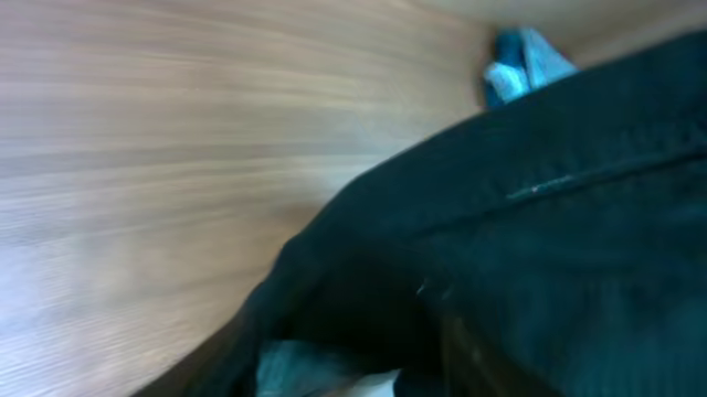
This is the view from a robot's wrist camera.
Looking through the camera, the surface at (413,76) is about 47.5 centimeters away.
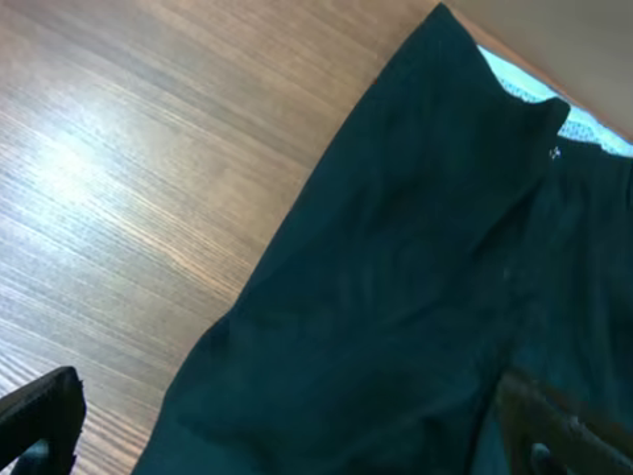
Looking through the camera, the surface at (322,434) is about 35.2 centimeters away.
